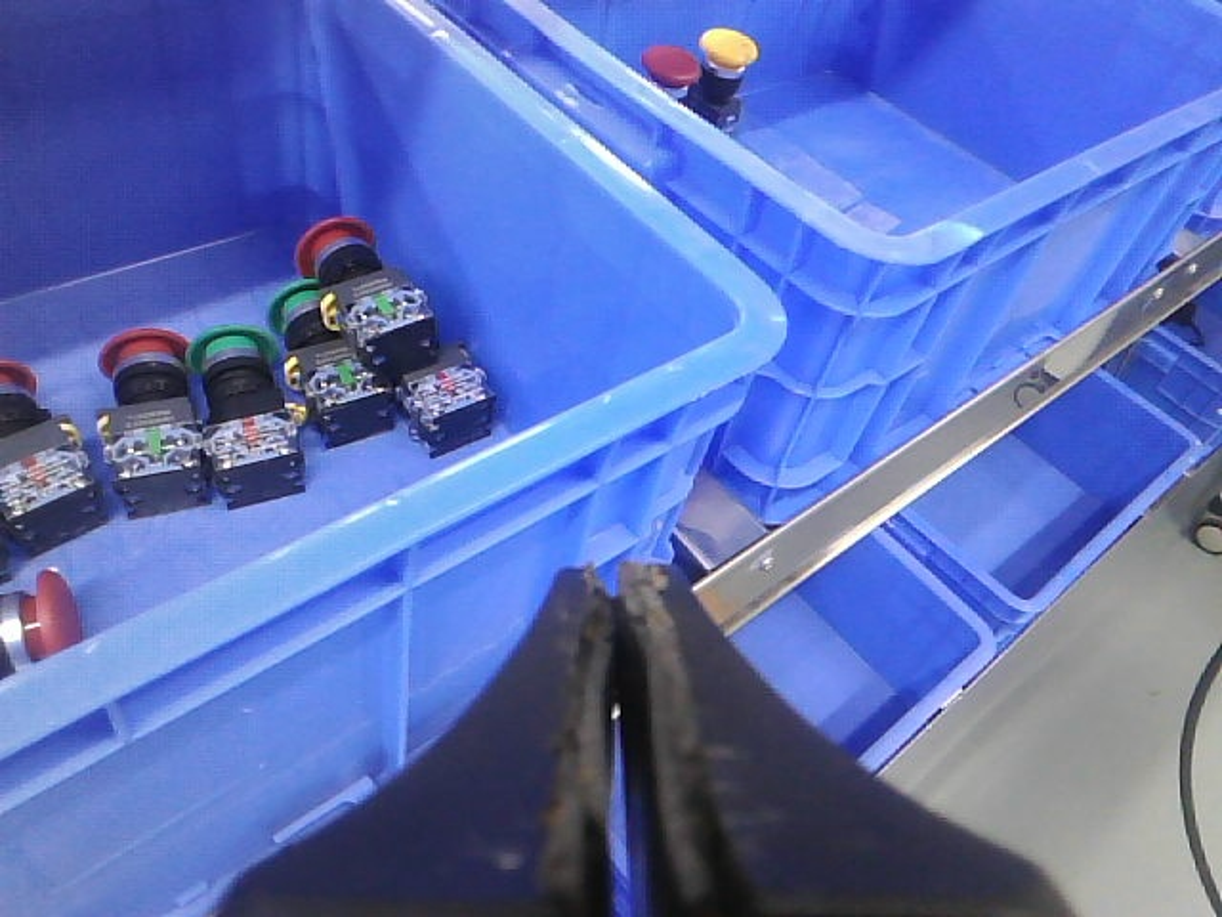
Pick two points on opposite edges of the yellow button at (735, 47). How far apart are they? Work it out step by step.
Real size ≈ 3.7 cm
Edge pixels: (701, 47), (757, 47)
Size in the image = 757 - 701 = 56 px
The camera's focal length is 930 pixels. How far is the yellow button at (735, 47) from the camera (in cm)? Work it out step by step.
Depth = focal length × real size / size in the image = 930 × 3.7 / 56 = 61.4 cm
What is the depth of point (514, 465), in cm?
23.9
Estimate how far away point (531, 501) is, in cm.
26.1
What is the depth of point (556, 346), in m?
0.391
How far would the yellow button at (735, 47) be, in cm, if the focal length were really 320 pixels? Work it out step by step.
Depth = focal length × real size / size in the image = 320 × 3.7 / 56 = 21.1 cm
